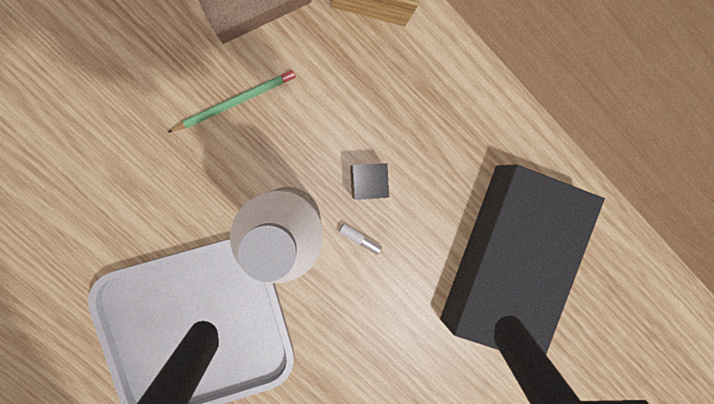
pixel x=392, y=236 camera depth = 41.4 cm
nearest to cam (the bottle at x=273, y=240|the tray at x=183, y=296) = the bottle
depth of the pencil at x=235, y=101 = 38.4 cm
